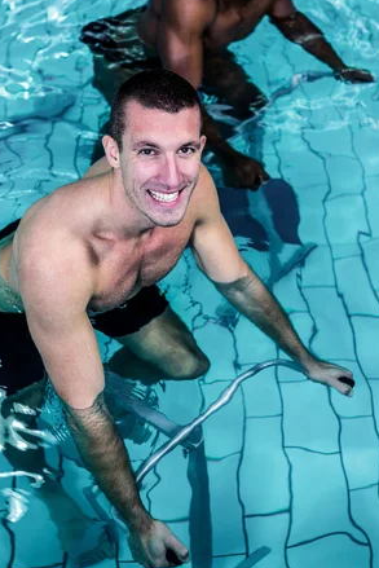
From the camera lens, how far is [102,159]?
258 centimetres

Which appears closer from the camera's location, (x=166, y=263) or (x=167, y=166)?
(x=167, y=166)

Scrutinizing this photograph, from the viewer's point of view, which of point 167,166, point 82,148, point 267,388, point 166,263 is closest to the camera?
point 167,166

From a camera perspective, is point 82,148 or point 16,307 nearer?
point 16,307

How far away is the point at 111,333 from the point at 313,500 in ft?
3.10

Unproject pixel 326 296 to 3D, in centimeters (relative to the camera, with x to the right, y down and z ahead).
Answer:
(61, 6, 356)

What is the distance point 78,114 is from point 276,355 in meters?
1.83

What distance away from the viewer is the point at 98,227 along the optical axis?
7.61 feet

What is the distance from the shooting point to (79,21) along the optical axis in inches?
191

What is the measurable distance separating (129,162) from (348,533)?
1.55 metres

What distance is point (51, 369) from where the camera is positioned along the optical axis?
7.60 ft

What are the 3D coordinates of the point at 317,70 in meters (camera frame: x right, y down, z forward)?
(0.75, -1.25, 4.64)

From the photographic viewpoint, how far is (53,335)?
2.25 meters

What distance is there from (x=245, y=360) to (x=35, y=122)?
72.0 inches

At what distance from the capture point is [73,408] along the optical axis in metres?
2.33

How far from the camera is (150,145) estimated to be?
85.4 inches

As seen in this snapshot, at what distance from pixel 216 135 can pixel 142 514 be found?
1.81 meters

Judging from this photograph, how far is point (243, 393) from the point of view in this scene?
3.25m

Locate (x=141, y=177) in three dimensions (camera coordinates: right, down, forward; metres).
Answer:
(-0.13, -0.29, 2.20)

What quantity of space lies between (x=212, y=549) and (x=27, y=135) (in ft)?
7.83

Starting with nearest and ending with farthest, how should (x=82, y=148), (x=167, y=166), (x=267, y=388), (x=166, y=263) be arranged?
(x=167, y=166) → (x=166, y=263) → (x=267, y=388) → (x=82, y=148)

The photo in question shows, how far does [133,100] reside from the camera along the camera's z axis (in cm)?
217
